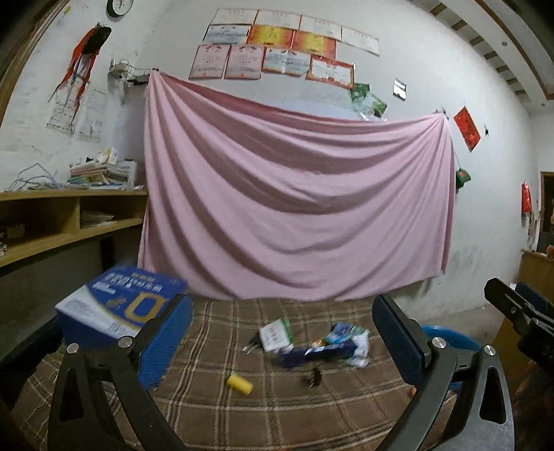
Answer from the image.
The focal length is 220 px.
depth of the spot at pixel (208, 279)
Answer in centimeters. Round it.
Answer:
93 centimeters, roughly.
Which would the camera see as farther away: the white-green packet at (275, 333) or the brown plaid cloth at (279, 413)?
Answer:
The white-green packet, it's more distant.
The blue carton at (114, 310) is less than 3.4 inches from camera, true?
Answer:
no
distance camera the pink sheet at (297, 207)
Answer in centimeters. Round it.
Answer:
Approximately 101 centimeters.
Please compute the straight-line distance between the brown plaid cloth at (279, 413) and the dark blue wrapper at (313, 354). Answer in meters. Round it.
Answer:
My estimate is 0.11 meters.
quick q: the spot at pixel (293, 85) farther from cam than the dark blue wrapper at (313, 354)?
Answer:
yes
